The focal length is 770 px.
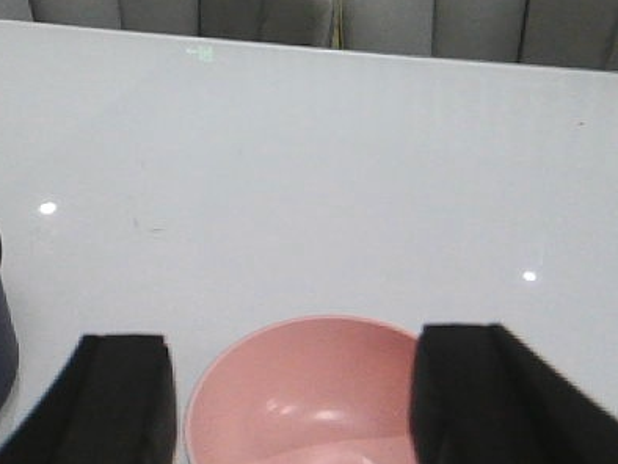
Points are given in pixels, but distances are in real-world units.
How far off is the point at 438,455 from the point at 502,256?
470 millimetres

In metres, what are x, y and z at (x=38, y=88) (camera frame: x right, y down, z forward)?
(-0.289, -0.153, 0.808)

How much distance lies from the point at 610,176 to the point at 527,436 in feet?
1.96

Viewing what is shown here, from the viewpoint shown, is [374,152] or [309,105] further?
[309,105]

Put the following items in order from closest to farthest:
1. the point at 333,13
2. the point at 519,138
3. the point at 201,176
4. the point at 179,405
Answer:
the point at 179,405, the point at 201,176, the point at 519,138, the point at 333,13

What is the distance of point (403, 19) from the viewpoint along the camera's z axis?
108.2cm

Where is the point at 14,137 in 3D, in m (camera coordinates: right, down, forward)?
(-0.277, -0.089, 0.715)

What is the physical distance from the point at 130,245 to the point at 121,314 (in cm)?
7.8

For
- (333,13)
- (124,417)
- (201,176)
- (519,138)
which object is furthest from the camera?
(333,13)

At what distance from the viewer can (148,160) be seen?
672mm

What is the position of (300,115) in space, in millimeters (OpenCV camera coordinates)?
(-8, -114, 746)

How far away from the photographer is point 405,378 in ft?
1.31

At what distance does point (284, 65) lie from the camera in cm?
85.2

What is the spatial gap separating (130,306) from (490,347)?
1.388ft

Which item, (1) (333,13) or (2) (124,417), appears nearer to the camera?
(2) (124,417)

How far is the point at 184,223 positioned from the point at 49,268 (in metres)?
0.10

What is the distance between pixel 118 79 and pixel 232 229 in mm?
328

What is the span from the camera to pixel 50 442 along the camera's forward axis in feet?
0.30

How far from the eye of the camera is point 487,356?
4.33 inches

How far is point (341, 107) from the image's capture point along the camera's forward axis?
2.489 feet

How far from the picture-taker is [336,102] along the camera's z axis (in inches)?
30.28

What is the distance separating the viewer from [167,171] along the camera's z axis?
65.7 cm

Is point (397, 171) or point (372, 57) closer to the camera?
point (397, 171)
